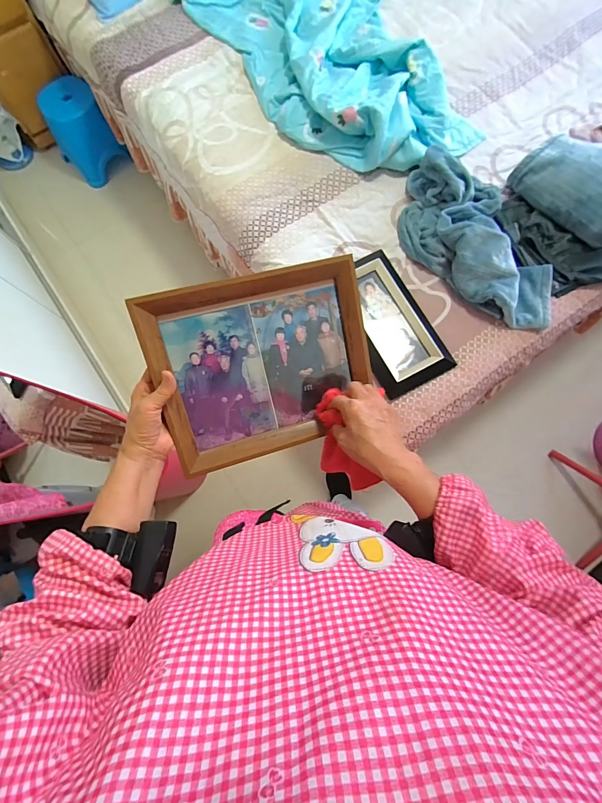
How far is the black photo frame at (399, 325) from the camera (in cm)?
93.2
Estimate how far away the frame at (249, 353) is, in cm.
46.7
